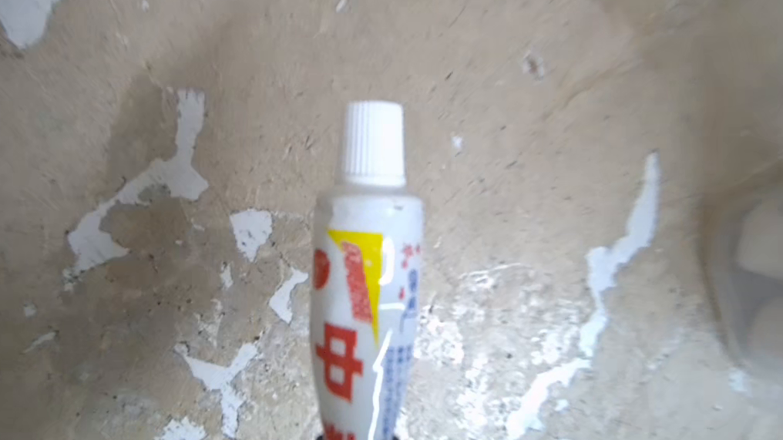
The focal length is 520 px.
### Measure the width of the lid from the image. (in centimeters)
1.0 cm

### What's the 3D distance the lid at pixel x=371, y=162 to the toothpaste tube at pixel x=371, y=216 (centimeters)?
0.9 cm

